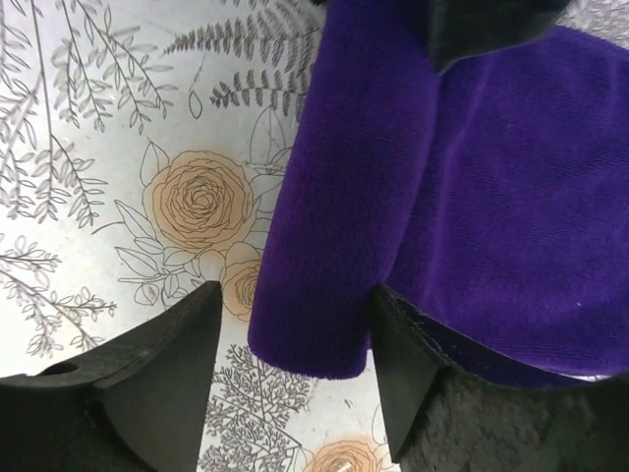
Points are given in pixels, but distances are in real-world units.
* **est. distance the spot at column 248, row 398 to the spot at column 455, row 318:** 10 cm
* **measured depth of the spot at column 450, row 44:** 11 cm
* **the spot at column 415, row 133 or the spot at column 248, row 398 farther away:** The spot at column 248, row 398
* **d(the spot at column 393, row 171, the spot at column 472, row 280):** 8 cm
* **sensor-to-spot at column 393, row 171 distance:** 14 cm
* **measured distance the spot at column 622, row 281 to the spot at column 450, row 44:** 17 cm
